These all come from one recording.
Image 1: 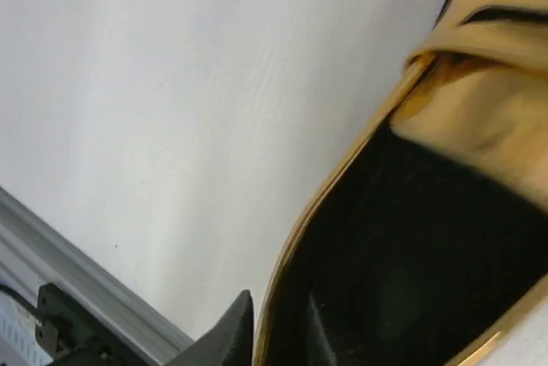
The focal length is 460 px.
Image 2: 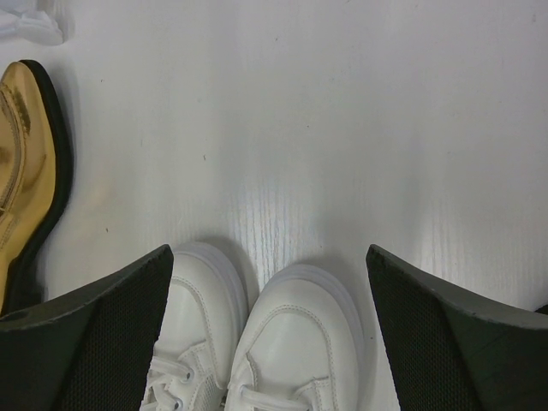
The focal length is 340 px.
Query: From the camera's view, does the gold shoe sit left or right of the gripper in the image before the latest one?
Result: Right
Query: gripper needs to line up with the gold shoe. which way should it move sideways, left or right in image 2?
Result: Left
